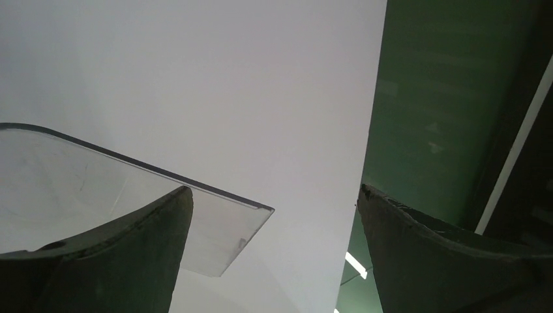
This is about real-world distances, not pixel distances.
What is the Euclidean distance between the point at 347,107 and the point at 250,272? Roughly 41.1 cm in a straight line.
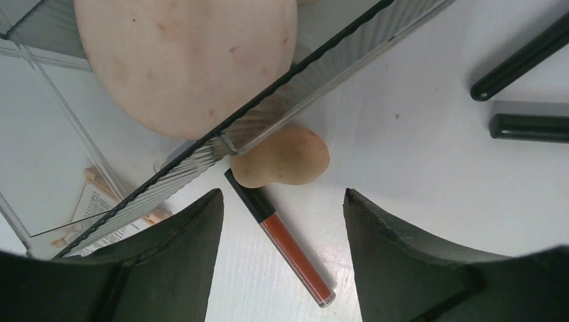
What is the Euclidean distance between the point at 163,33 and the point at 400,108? Roughly 12.6 cm in a straight line.
